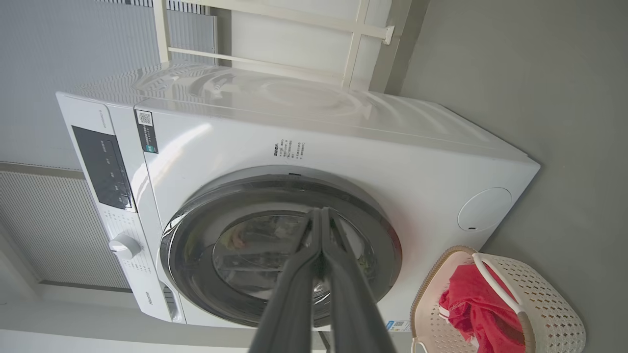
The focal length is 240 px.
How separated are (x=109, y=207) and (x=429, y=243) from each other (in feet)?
1.969

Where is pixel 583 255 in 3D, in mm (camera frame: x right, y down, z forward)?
(394, 110, 331)

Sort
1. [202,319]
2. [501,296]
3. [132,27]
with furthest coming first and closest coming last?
[132,27] → [202,319] → [501,296]

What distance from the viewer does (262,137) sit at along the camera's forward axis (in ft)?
1.114

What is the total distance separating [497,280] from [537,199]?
0.179m

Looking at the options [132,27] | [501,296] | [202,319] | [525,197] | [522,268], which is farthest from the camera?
[132,27]

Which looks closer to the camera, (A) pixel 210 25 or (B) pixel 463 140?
(B) pixel 463 140

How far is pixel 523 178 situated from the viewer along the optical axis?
39.5 cm

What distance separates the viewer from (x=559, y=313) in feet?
1.013

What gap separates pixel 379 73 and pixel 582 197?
80.3 centimetres

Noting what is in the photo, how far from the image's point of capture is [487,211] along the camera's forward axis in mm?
432

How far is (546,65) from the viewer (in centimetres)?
41.0

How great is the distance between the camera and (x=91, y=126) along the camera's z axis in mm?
333

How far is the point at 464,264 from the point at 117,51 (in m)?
1.258

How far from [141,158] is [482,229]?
610 mm

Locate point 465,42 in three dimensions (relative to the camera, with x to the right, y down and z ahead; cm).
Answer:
(41.1, -37.4, 63.2)

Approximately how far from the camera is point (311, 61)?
3.144ft

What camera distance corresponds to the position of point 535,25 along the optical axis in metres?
0.435

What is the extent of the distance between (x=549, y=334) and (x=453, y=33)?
2.472 ft

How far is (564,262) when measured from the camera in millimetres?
351

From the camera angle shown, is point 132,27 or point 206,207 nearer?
point 206,207

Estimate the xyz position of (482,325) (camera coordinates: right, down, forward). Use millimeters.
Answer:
(251, 217, 349)
